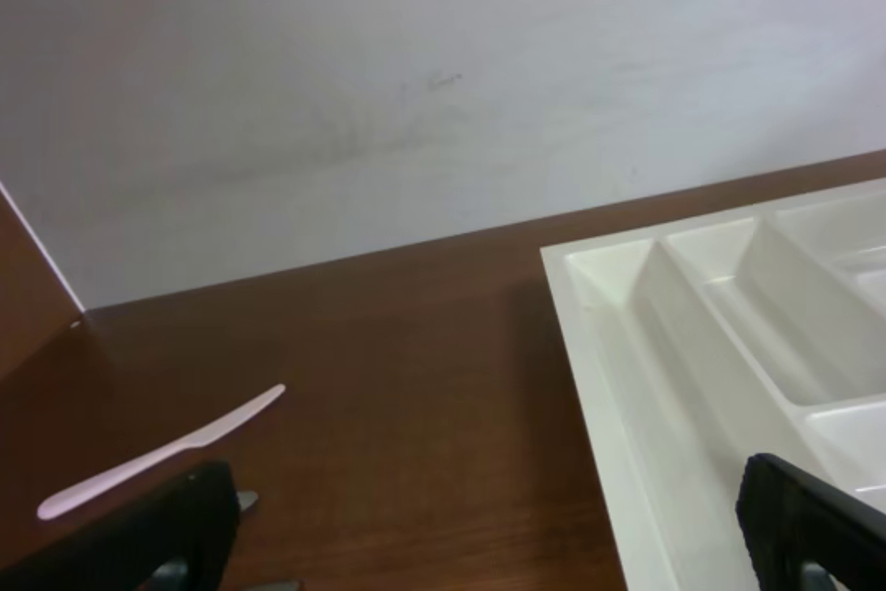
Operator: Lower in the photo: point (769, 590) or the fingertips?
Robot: Point (769, 590)
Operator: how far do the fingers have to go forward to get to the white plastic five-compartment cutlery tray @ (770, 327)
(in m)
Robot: Approximately 0.253 meters
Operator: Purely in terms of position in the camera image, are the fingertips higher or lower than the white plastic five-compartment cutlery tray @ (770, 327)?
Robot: Lower
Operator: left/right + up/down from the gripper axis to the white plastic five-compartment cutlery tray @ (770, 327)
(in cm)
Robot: 19.4 centimeters to the right; 11.0 centimeters down
